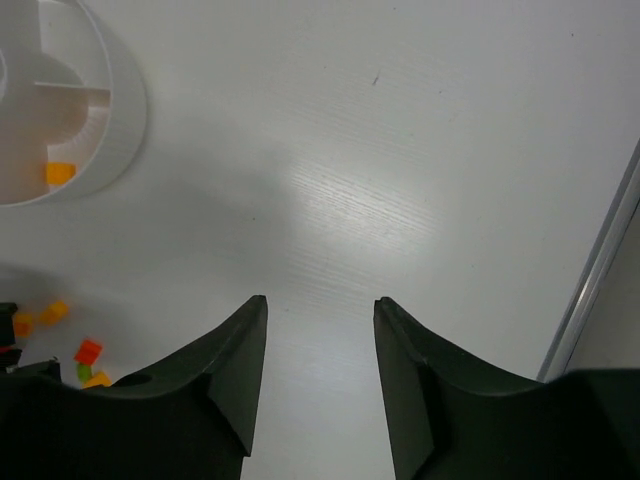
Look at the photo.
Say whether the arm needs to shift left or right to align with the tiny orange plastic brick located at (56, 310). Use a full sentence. Relative to the end effector, the tiny orange plastic brick located at (56, 310) falls on the left.
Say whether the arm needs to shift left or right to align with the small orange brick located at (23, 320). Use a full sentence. Relative to the end effector, the small orange brick located at (23, 320) falls on the left.
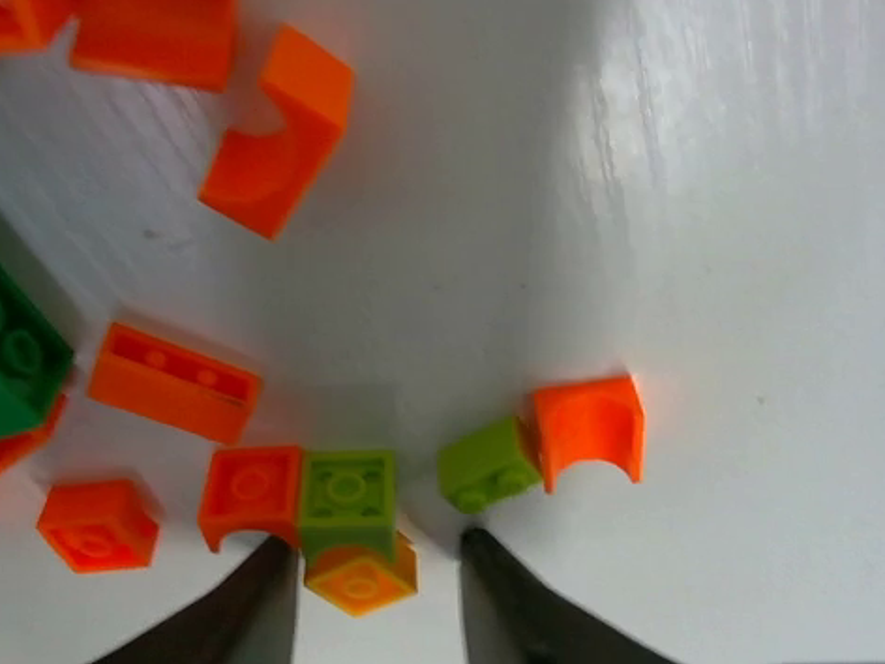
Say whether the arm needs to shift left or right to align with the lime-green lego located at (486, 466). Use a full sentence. Relative to the end effector, the lime-green lego located at (486, 466) falls on the right.
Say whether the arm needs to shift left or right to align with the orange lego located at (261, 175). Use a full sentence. Relative to the end effector, the orange lego located at (261, 175) falls on the left.
